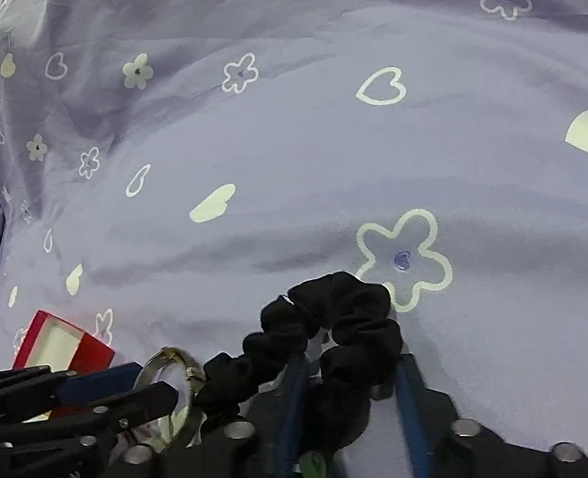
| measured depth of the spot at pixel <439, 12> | 222mm |
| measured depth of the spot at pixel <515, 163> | 149mm |
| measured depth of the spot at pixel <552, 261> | 103mm |
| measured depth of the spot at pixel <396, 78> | 222mm |
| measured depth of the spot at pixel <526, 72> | 171mm |
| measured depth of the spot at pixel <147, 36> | 328mm |
